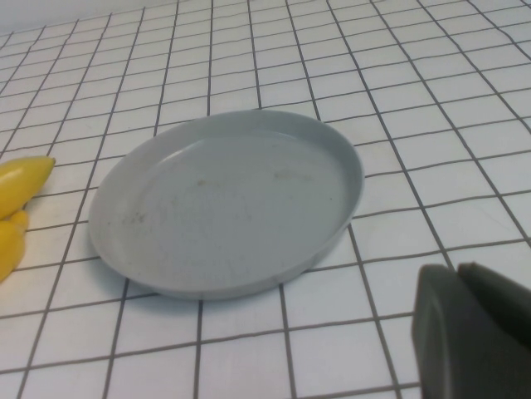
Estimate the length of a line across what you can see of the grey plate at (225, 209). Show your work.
Actual size ≈ 18.7 cm
Opposite edges: (90, 240), (362, 172)
Size in the image = √((362 - 90)² + (240 - 172)²) = 280 px
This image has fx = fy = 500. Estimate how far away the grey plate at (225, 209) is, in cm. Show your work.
Distance from the camera = focal length × actual size / size in the image = 500 × 18.7 / 280 = 33.4 cm
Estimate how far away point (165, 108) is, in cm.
48.6
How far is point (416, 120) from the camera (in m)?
0.406
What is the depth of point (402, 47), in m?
0.504
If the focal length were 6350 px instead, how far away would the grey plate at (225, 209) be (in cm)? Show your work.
Distance from the camera = focal length × actual size / size in the image = 6350 × 18.7 / 280 = 424.1 cm
